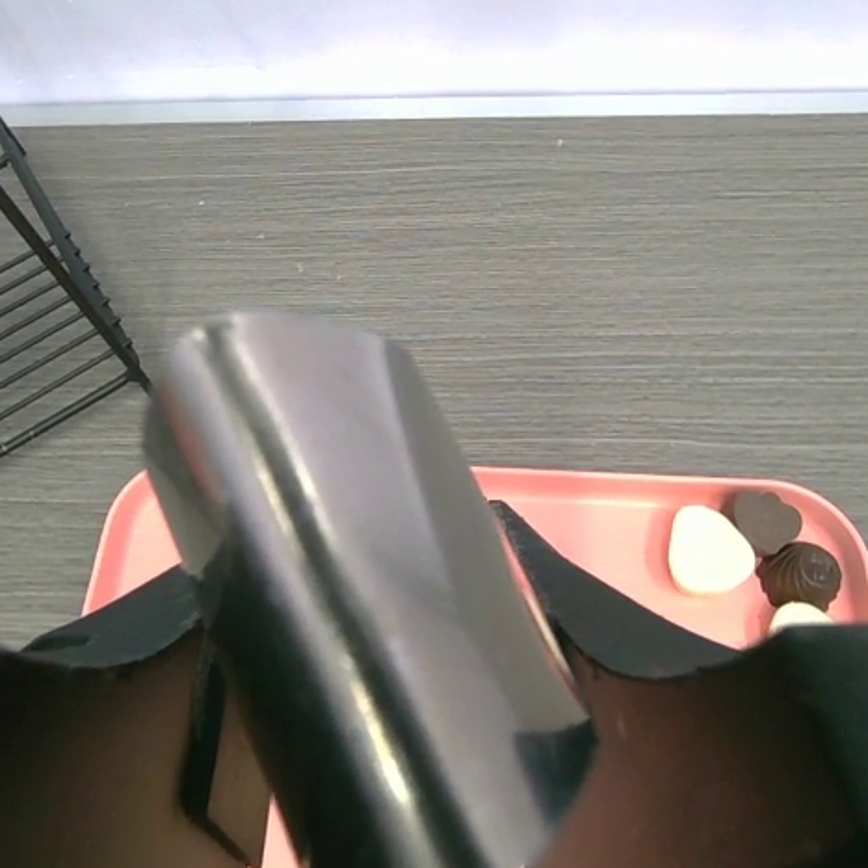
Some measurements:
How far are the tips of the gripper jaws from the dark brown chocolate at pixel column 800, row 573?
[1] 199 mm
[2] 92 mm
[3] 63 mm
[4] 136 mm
[1]

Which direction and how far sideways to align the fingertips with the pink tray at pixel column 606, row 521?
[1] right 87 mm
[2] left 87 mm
[1]

